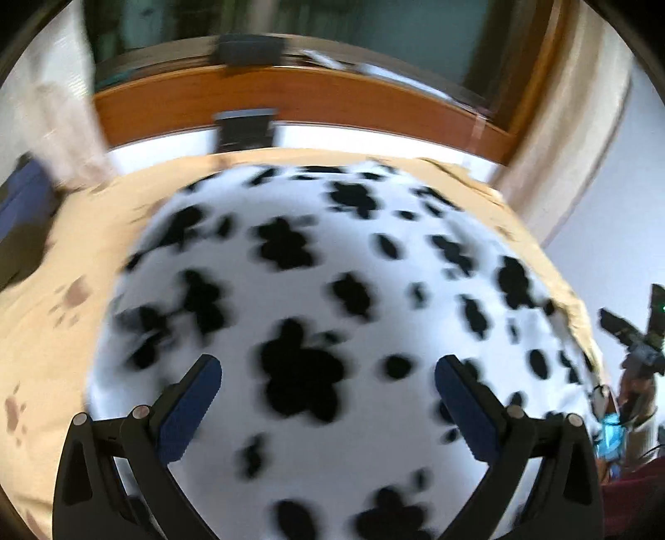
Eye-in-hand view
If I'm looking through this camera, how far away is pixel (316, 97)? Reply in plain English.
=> Pixel (316, 97) has a depth from the camera of 35.0 cm.
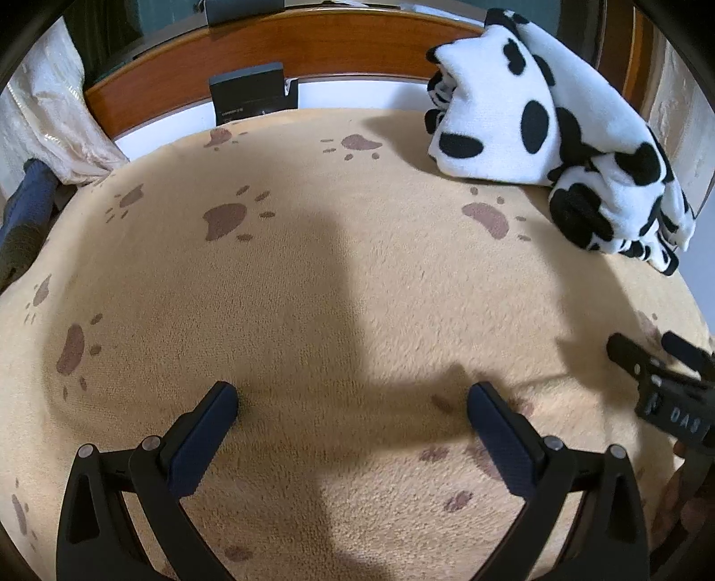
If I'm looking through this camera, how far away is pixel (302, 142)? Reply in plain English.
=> Pixel (302, 142) has a depth from the camera of 24.5 cm.
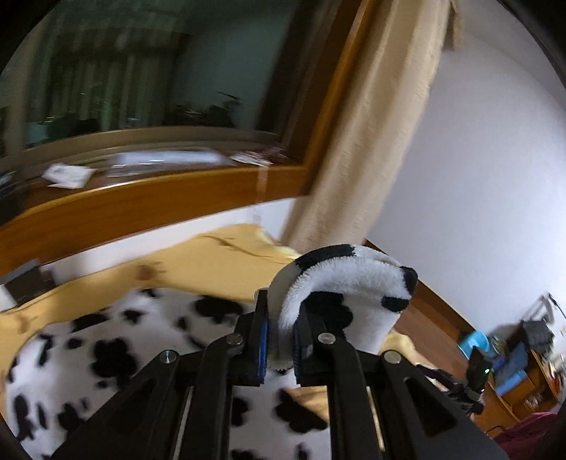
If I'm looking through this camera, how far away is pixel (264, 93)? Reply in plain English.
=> Pixel (264, 93) has a depth from the camera of 47.8 cm.
